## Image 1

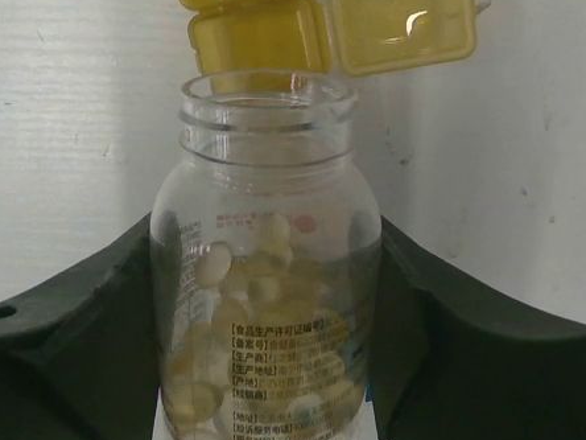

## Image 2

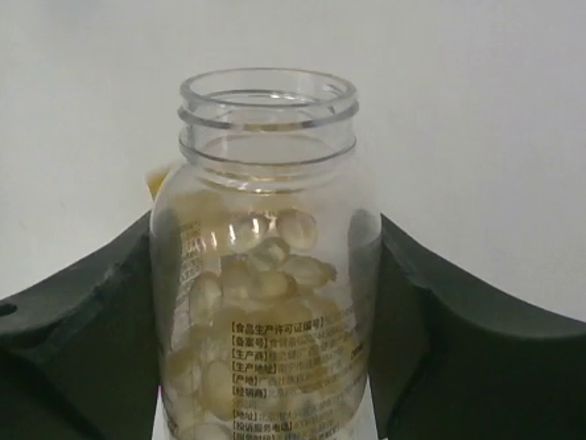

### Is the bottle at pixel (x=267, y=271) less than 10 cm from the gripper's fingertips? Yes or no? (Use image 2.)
yes

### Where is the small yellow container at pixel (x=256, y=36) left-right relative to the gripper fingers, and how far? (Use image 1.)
left by 0.3 cm

